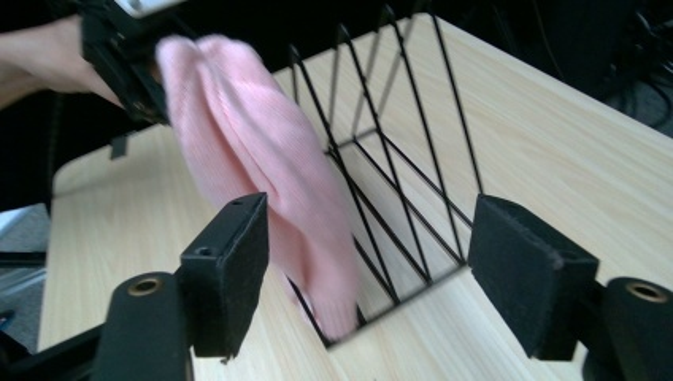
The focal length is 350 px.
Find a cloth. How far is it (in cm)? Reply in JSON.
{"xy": [253, 173], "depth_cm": 17.4}
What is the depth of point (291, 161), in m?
0.177
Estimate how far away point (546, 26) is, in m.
1.258
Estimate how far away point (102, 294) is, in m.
0.323
